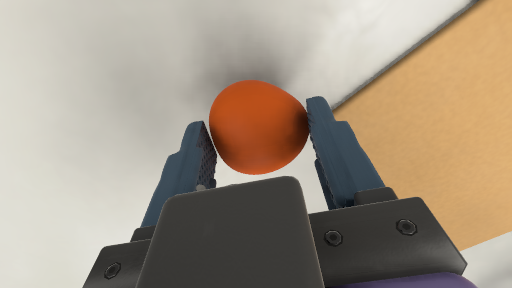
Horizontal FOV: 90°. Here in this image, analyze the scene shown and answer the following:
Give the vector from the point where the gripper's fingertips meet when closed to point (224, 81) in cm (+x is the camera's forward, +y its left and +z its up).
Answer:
(3.4, 2.5, 3.7)

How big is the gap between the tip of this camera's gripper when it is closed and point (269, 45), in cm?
6.2

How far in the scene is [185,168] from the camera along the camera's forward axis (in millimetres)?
119

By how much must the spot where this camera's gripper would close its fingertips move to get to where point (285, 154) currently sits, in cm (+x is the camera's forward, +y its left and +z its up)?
(-1.7, -1.5, -1.5)

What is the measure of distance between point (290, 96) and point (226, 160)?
5.4 centimetres

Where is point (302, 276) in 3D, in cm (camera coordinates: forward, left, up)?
(3.8, -0.7, -2.0)

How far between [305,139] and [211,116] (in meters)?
0.056

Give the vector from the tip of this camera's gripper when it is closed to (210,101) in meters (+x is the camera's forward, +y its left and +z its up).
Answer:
(0.043, 0.037, 0.024)

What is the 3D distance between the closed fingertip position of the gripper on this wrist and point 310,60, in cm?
6.7

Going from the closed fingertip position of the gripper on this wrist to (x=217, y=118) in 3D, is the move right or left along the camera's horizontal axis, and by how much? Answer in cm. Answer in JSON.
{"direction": "left", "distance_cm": 2.3}

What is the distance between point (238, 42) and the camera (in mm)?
175

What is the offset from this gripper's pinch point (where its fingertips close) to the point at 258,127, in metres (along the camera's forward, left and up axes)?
(-0.023, 0.000, -0.001)

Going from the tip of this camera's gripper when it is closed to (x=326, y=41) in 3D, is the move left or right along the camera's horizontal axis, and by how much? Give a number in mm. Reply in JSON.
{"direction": "right", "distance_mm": 47}

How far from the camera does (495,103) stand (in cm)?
19.9

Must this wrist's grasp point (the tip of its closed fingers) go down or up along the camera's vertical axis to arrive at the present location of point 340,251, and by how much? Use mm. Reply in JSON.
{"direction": "down", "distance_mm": 35}

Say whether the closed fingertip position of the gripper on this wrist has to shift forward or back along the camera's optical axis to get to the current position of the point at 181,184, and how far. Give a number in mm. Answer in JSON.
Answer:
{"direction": "back", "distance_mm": 47}

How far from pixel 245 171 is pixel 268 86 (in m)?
0.051

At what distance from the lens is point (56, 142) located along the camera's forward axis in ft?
0.724

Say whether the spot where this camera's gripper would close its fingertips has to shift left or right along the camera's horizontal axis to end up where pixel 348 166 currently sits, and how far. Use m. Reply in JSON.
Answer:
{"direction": "right", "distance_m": 0.033}

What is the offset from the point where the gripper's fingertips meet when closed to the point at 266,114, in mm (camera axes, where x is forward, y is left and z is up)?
(-21, -4, 6)
